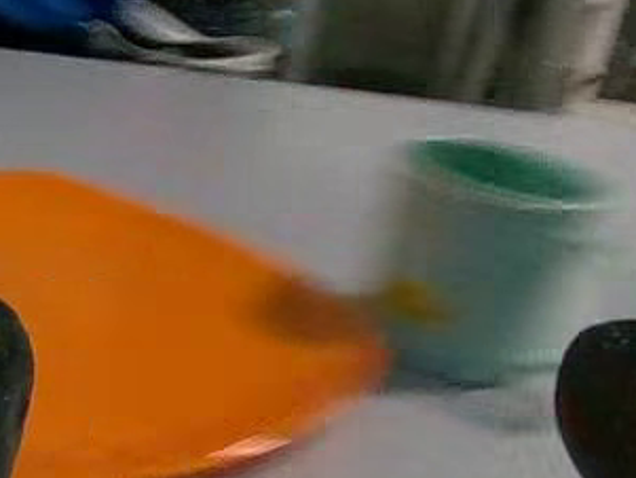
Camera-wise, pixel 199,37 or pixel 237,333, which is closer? pixel 237,333
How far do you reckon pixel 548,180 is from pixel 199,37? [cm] about 60.0 cm
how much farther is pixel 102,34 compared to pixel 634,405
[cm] about 76.5 cm
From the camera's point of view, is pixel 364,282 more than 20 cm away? yes
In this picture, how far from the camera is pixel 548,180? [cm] about 36.3 cm
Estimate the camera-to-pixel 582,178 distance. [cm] about 35.3 cm
